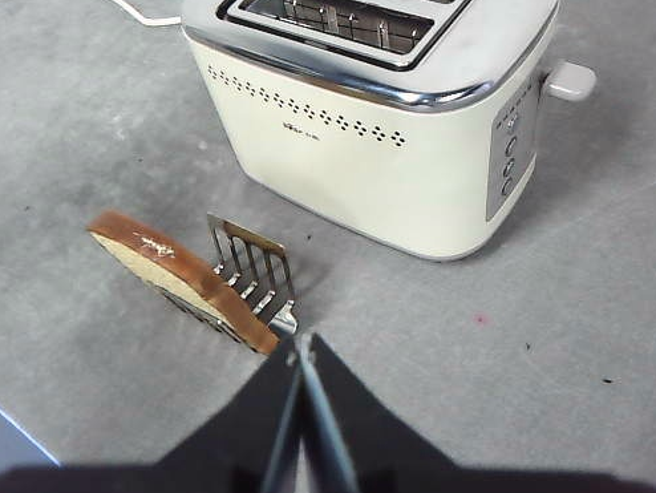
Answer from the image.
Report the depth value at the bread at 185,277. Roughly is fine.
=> Approximately 35 centimetres.
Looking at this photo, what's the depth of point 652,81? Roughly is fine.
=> Approximately 56 centimetres.
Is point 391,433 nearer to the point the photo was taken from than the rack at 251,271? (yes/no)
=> Yes.
